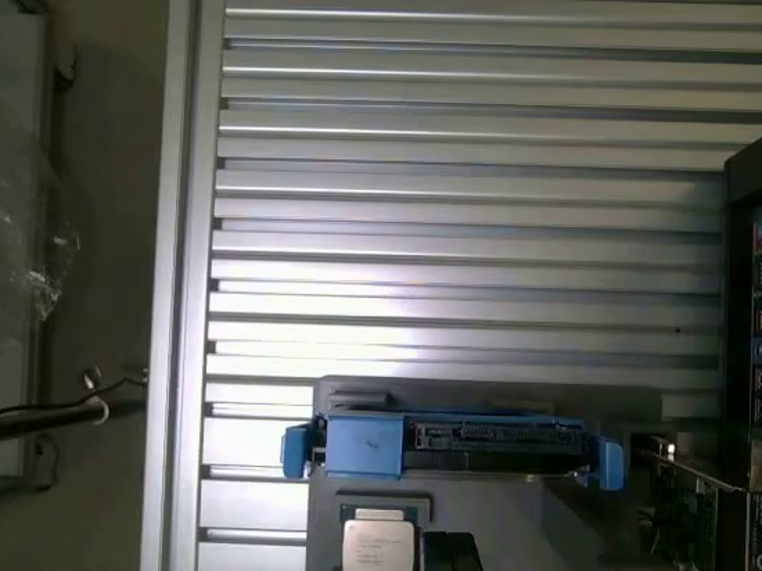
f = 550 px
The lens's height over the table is 34.4 centimeters.
